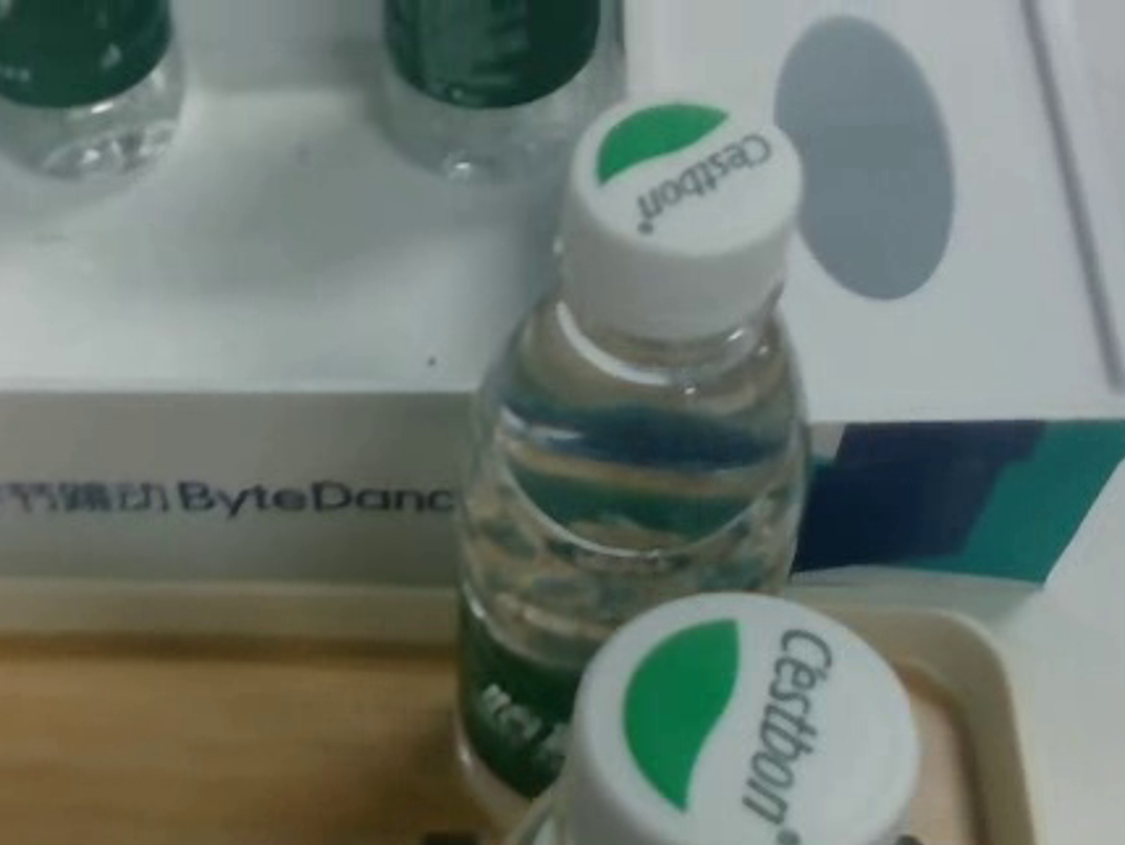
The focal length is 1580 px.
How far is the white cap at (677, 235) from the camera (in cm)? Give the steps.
True size ≈ 3.3 cm
Opposite edges: (660, 340), (699, 105)
Size in pixels = √((699 - 660)² + (340 - 105)²) = 238 px
Distance from the camera = focal length × true size / size in pixels = 1580 × 3.3 / 238 = 21.9 cm
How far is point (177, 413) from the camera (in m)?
0.349
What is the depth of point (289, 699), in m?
0.390
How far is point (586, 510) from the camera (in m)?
0.255
